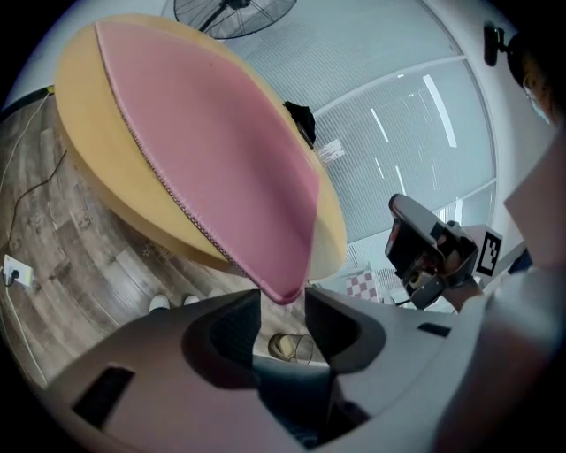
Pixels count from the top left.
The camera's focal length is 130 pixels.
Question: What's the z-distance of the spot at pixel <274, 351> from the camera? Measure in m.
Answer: 0.789 m

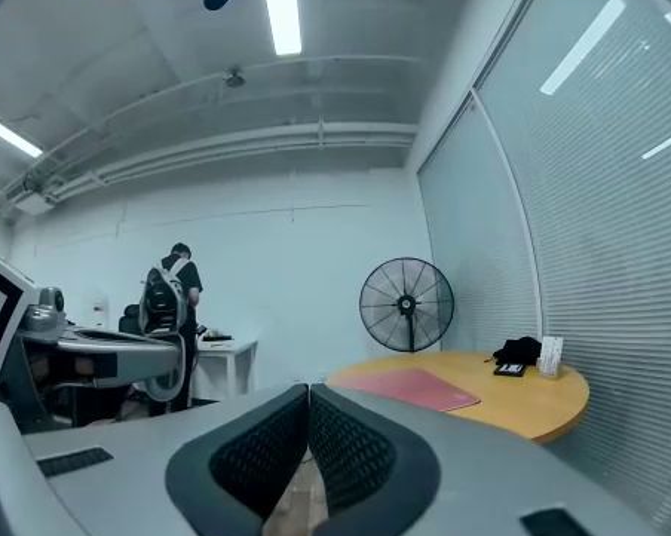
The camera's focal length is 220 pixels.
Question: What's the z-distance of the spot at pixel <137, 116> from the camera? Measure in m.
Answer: 1.899 m

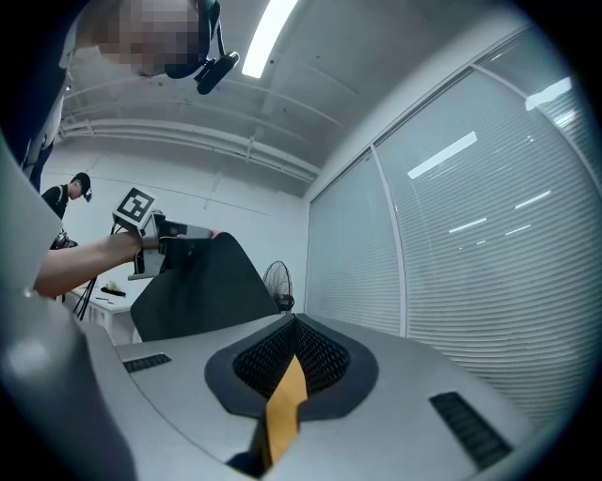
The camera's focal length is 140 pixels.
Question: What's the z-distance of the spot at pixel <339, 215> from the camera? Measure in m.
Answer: 1.280 m

